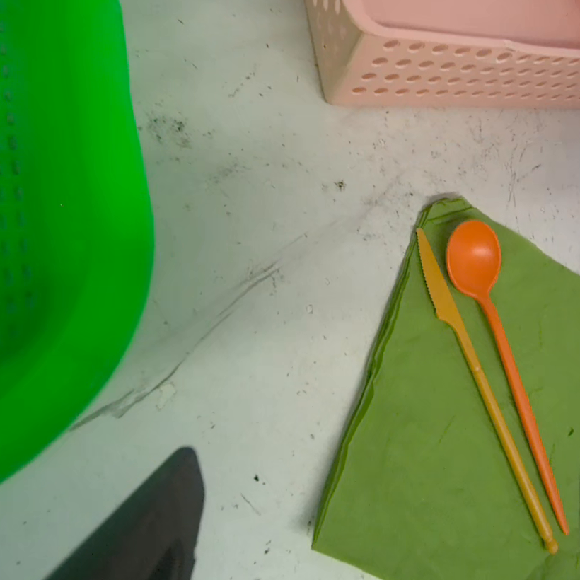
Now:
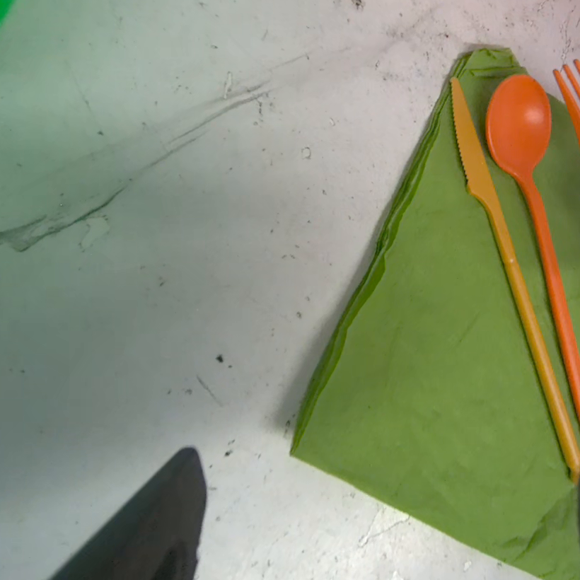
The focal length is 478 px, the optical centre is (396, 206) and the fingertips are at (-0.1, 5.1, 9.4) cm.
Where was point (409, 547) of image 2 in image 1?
out of view
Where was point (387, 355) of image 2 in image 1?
[382, 460]
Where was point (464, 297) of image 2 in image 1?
[440, 404]
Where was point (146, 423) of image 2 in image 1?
[207, 534]
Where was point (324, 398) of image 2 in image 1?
[334, 500]
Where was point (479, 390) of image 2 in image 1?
[458, 480]
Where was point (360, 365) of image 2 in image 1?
[360, 470]
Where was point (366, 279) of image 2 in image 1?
[360, 401]
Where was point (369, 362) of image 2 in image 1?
[367, 467]
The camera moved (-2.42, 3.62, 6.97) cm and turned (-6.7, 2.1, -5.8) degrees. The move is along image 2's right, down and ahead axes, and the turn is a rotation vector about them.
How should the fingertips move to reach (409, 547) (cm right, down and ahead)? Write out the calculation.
Match in image 1: out of view, so can't triangulate
Depth by eye ≈ 18.2 cm
Right of the camera ≈ 0.5 cm
Down from the camera ≈ 12.1 cm
Offset = (right, down, depth) - fingertips = (0.5, 12.1, 18.2) - (-0.1, 5.1, 9.4) = (0.6, 7.0, 8.8) cm
Would closing now pinch that exact spot? no
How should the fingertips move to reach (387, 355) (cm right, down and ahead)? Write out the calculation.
Match in image 1: (382, 460)
Lens distortion: small
Corrected for the turn = (382, 460) rotated by (6.7, -2.1, 5.8) degrees = (344, 389)
Shift in x = 344 - 387 = -43 px
Pixels from centre = 344 - 396 = -52 px
Depth = (focal length * move right - pixels from centre * move ahead) / shift = (478 * (-2.42) - (-52) * 6.97) / (-43) = (-1156.76 - (-362.44)) / (-43) = -794.32 / (-43) = 18.5 cm
Right of the camera ≈ -0.3 cm
Down from the camera ≈ 5.4 cm
Offset = (right, down, depth) - fingertips = (-0.3, 5.4, 18.5) - (-0.1, 5.1, 9.4) = (-0.2, 0.3, 9.1) cm
Would closing now pinch that exact spot? no
